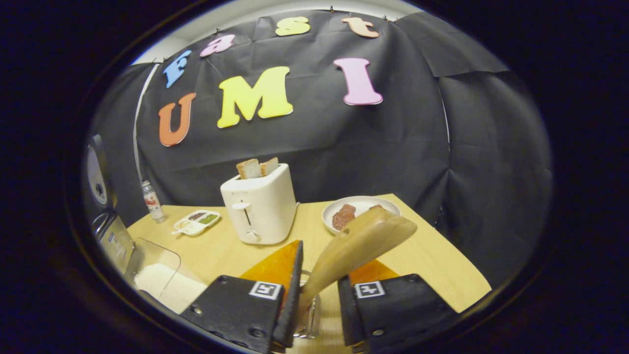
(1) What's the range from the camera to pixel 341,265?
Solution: Roughly 77 millimeters from the viewpoint.
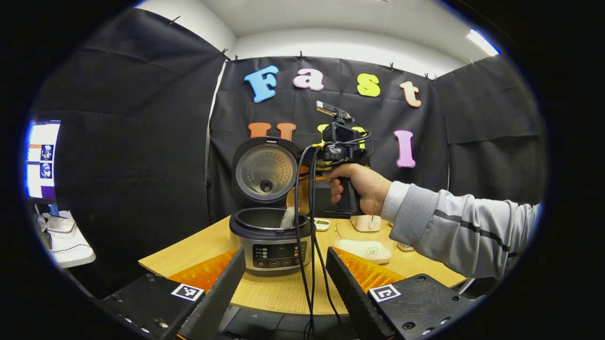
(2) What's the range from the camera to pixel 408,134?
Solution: Roughly 1006 millimeters from the viewpoint.
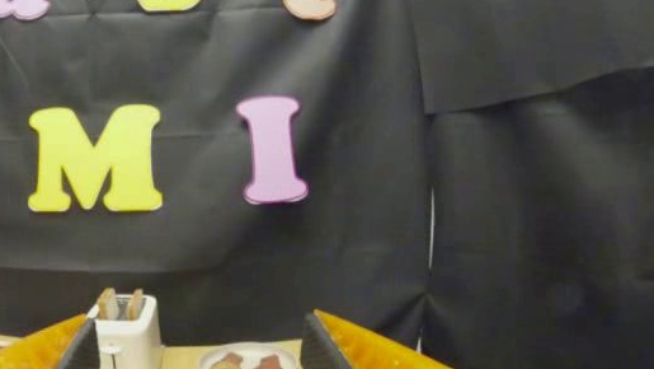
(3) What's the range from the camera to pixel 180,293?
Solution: Roughly 952 millimeters from the viewpoint.
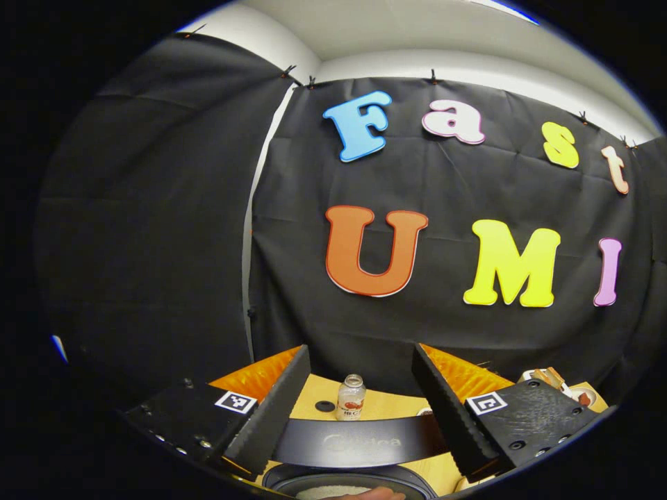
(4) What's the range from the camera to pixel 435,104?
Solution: Roughly 561 millimeters from the viewpoint.
